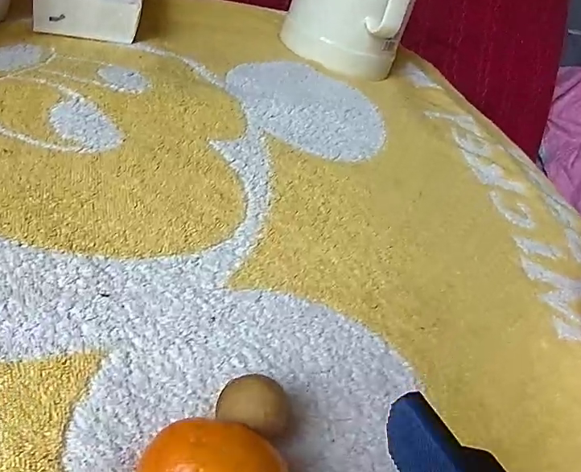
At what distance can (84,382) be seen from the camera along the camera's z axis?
162 mm

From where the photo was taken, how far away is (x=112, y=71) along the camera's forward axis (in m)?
0.327

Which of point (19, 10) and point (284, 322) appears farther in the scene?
point (19, 10)

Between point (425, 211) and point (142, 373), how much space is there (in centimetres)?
22.4

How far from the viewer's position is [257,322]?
8.34 inches

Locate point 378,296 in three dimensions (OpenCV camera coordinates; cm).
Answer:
(4.6, 3.0, 25.0)

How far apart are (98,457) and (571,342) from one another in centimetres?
28.3

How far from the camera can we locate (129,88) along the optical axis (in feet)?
1.024

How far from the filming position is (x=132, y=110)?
11.87 inches

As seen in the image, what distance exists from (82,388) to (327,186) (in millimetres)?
198

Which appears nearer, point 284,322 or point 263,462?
point 263,462

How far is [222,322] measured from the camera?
205 mm

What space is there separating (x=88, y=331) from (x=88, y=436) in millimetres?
45

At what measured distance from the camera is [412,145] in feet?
1.315

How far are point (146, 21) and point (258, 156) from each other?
235 mm

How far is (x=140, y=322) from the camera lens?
0.626 ft

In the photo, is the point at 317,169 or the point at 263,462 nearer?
the point at 263,462

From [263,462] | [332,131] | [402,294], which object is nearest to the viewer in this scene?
[263,462]

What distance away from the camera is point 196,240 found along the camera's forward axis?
23.7cm

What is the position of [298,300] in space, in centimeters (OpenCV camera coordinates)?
(0.4, 3.0, 23.0)

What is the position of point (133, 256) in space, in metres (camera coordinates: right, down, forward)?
(-0.071, 0.009, 0.216)

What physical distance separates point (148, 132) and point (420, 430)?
251 millimetres

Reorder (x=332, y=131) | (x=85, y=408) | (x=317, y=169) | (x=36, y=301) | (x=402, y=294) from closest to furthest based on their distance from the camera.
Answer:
(x=85, y=408) < (x=36, y=301) < (x=402, y=294) < (x=317, y=169) < (x=332, y=131)
